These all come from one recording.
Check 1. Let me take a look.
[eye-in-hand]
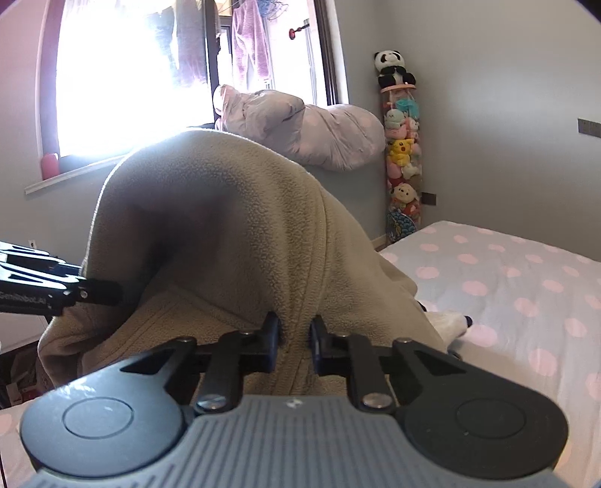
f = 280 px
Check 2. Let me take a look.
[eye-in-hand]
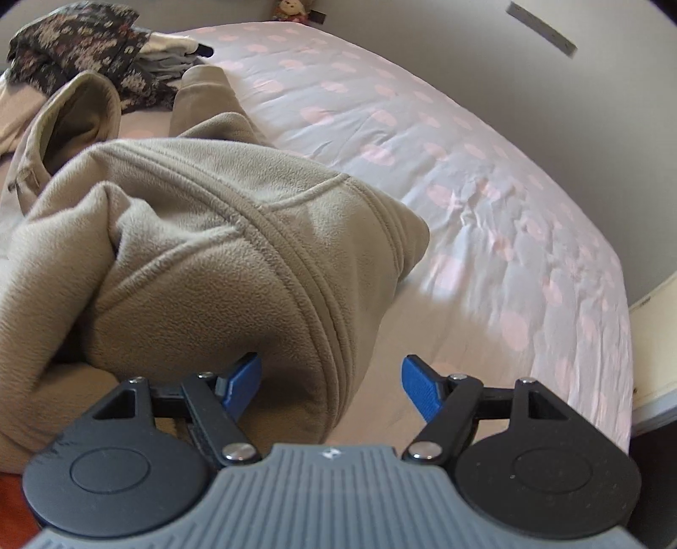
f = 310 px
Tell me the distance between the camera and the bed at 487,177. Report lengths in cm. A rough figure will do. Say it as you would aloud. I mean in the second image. Sixty-six centimetres
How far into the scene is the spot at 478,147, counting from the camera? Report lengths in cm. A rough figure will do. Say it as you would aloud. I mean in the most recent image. Seventy-four centimetres
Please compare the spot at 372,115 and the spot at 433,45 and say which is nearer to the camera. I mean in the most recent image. The spot at 372,115
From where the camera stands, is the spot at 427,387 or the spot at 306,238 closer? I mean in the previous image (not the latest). The spot at 427,387
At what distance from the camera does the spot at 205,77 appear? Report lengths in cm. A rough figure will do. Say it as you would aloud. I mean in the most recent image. Forty-two centimetres
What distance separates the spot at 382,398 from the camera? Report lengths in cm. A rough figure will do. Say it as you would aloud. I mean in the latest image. Thirty-two centimetres
